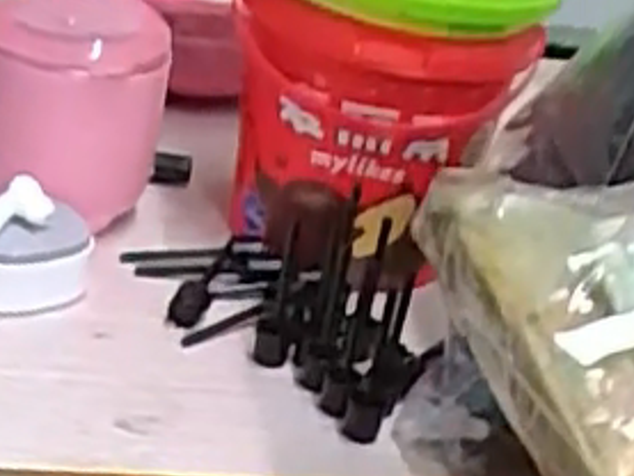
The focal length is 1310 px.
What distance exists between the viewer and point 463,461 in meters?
0.48

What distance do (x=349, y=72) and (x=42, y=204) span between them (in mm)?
135

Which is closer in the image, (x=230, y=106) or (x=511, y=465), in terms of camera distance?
(x=511, y=465)

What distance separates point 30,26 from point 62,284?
0.369 feet

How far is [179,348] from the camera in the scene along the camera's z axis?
0.53 metres

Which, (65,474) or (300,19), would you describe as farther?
(300,19)

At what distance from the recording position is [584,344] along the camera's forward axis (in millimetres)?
301

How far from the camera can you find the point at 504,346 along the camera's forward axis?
31.5 centimetres

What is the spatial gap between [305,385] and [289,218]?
8.8 cm

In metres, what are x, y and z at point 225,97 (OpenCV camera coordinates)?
(-0.051, -0.079, 0.741)

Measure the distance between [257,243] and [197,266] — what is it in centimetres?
3.3

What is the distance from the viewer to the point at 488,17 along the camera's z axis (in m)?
0.53

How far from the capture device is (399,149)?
54.6 centimetres

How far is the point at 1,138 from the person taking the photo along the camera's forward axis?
0.58 meters

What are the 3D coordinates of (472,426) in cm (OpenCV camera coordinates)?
(5.7, 6.9, 47.7)

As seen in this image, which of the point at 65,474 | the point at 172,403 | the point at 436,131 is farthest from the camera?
the point at 436,131

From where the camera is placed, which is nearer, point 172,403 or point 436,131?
point 172,403

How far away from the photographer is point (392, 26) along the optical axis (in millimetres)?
513

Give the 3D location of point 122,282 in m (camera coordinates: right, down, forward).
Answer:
(-0.083, 0.019, 0.563)

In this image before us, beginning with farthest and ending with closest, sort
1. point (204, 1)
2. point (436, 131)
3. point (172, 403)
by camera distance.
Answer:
point (204, 1) → point (436, 131) → point (172, 403)

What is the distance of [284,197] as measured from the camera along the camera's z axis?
578 mm

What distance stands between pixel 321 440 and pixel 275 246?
11.7cm

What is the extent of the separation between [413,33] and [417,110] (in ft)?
0.13
